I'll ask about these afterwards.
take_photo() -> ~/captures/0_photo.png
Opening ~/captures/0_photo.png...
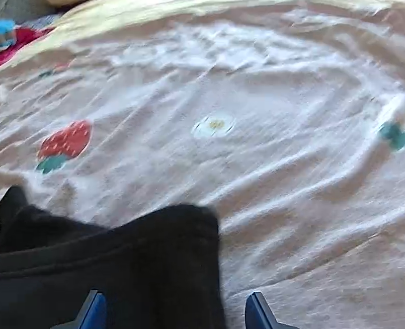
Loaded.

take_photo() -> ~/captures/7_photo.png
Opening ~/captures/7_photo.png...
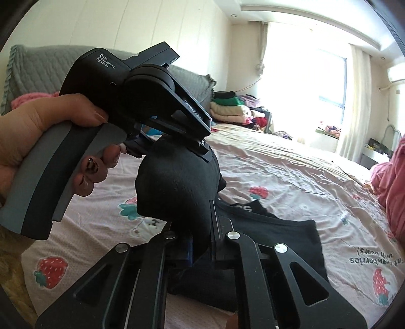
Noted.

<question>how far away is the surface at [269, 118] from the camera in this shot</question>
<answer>2389 mm</answer>
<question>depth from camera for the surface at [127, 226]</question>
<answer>239 mm</answer>
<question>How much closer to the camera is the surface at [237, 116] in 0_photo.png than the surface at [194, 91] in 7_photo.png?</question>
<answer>1302 mm</answer>
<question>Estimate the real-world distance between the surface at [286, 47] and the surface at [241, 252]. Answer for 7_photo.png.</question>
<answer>3286 mm</answer>
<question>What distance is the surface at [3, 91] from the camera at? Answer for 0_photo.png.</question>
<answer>453 mm</answer>
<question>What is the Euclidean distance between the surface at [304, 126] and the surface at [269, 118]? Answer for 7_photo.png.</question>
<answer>698 mm</answer>
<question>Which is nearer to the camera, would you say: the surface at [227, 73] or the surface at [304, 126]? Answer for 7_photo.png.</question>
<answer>The surface at [304, 126]</answer>
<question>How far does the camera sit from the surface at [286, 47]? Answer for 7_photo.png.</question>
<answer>1913 mm</answer>
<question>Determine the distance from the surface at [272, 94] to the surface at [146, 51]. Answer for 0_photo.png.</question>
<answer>227 mm</answer>
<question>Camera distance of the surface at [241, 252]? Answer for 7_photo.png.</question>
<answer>63 mm</answer>
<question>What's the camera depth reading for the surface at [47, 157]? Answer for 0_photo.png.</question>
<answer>270 mm</answer>
